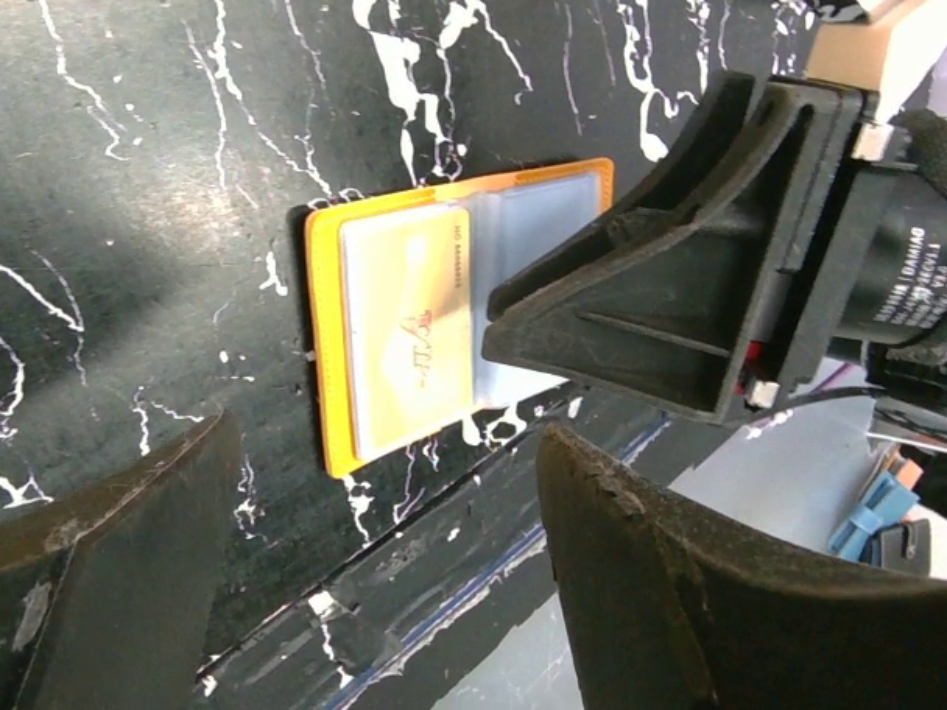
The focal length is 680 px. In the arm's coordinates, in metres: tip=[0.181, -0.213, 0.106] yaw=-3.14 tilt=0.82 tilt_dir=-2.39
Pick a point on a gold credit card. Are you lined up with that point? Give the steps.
Gold credit card: at (407, 246)
Where the gripper would land if it went straight down: (208, 320)
Offset right in the image ≈ 0.073 m
Offset up in the image ≈ 0.017 m
Image right, in the arm's axes = (cos(yaw), sin(yaw)) = (cos(-3.14), sin(-3.14)) = (-1.000, -0.002)
Image up, in the arm's axes = (-sin(yaw), cos(yaw)) = (0.002, -1.000)
Move = offset right × image right + offset up × image up = 0.073 × (-1.000, -0.002) + 0.017 × (0.002, -1.000) = (-0.073, -0.017) m
Target = tip + move = (0.181, -0.213) + (-0.073, -0.017) = (0.108, -0.230) m
Distance to move = √((-0.073)² + (-0.017)²) = 0.075 m
Lined up (within 0.02 m)? 0.075 ≥ 0.02, so no
